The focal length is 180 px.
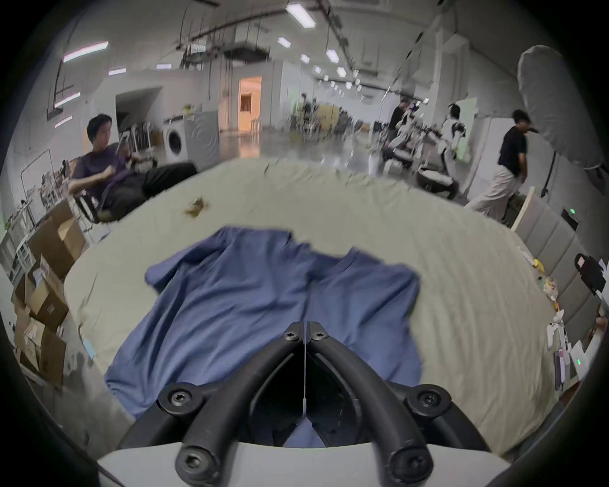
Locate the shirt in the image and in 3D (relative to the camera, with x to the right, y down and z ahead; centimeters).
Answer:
[262, 297], at (-6.6, 8.3, 27.3)

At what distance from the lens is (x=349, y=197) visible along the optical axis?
0.62 metres

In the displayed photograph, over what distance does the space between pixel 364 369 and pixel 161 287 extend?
326mm

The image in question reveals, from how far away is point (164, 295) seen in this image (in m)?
0.23

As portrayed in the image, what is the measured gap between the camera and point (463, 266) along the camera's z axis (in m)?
0.39

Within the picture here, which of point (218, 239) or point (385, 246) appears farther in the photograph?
point (385, 246)

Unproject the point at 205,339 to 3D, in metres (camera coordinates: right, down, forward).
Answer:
(-0.140, 0.133, 0.206)

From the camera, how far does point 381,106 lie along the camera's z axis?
4770mm

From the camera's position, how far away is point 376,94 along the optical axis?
4.56m

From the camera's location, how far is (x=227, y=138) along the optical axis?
4.62 metres

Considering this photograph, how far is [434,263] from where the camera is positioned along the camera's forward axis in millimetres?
385

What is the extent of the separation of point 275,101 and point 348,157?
13.907 feet

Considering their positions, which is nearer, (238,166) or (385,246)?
(385,246)

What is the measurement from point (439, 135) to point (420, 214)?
235.7 centimetres

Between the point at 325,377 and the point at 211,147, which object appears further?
the point at 211,147

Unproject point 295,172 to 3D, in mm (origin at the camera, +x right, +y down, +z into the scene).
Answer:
(-41, -332, 785)

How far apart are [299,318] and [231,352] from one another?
108mm

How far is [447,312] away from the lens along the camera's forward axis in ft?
0.90
